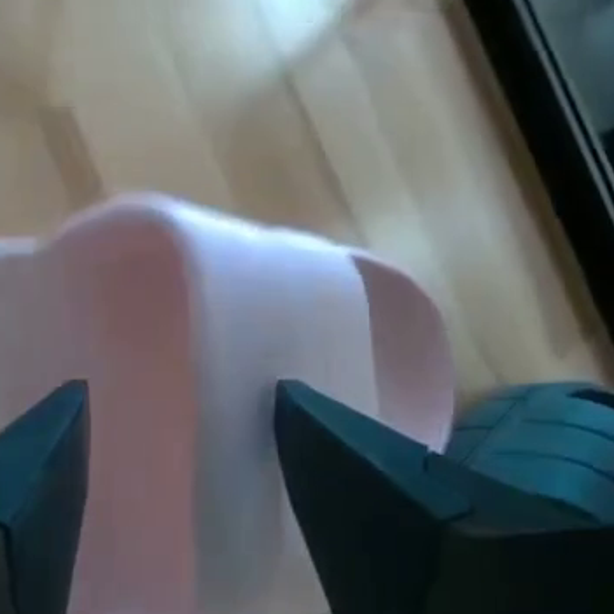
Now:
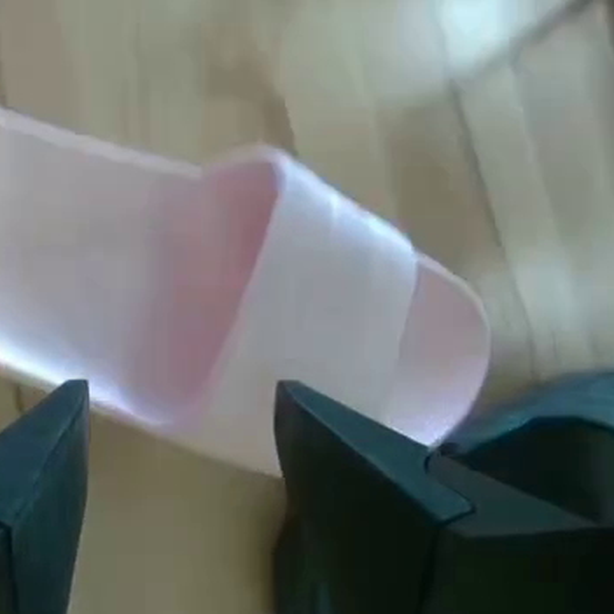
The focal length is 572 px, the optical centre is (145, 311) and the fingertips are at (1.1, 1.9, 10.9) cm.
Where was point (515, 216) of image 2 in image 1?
[365, 191]
